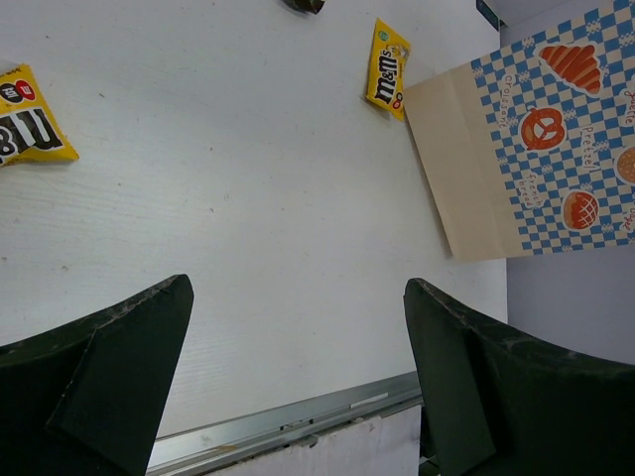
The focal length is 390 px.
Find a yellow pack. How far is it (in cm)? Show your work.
Location: (32, 138)
Edge pixels: (32, 73), (39, 161)
Size in pixels = sqrt((39 - 32)**2 + (161 - 73)**2) = 88 px
Actual size ~ 5.7 cm
Depth = focal length * actual size / size in pixels = 390 * 5.7 / 88 = 25.3 cm
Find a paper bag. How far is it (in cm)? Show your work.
Location: (523, 131)
Edge pixels: (518, 42), (541, 253)
Size in pixels = sqrt((541 - 518)**2 + (253 - 42)**2) = 212 px
Actual size ~ 27.5 cm
Depth = focal length * actual size / size in pixels = 390 * 27.5 / 212 = 50.6 cm
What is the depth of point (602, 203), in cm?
47.0
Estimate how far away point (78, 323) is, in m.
0.096
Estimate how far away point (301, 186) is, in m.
0.423
